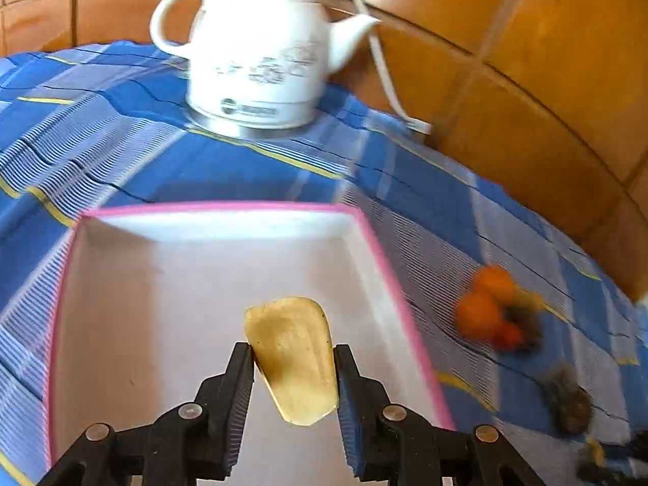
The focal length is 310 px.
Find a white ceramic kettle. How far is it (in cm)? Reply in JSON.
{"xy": [263, 50], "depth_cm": 22.7}
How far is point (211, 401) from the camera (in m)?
0.080
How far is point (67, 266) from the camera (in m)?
0.138
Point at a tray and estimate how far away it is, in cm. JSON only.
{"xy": [159, 284], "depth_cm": 17.6}
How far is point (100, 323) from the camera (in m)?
0.152
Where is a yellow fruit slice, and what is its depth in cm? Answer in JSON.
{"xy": [288, 332], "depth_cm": 11.2}
